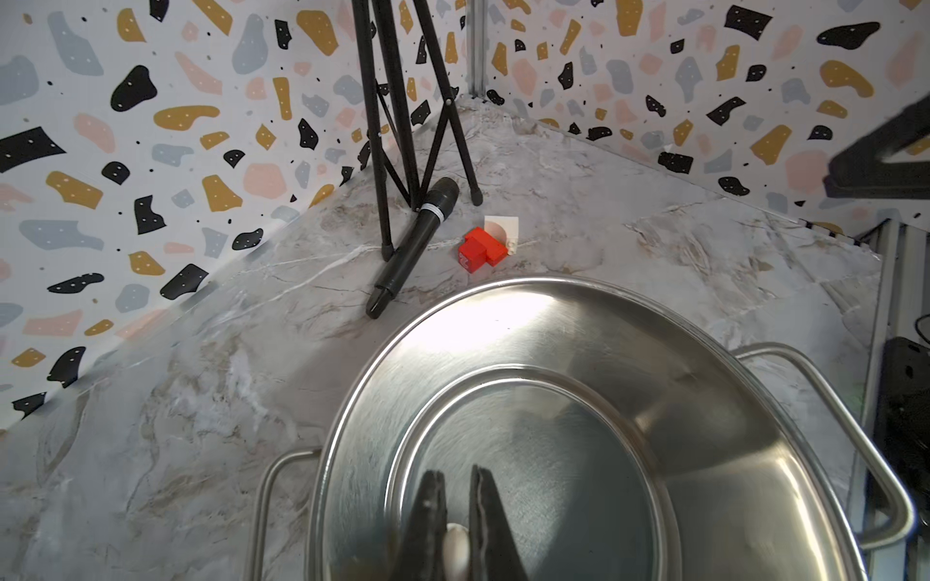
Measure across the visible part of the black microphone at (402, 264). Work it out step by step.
Physical size ≈ 22.7 cm
Edge pixels: (372, 318), (452, 179)
Apparent size = sqrt((452 - 372)^2 + (318 - 179)^2) = 160 px
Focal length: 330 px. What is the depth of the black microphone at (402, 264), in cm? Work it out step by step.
Distance from the camera = focal length * physical size / apparent size = 330 * 22.7 / 160 = 46.8 cm
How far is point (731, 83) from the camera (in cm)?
48.0
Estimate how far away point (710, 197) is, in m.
0.505
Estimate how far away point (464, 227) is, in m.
0.492
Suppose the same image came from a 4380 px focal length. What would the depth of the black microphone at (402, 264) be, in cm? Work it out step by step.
Distance from the camera = focal length * physical size / apparent size = 4380 * 22.7 / 160 = 621.4 cm
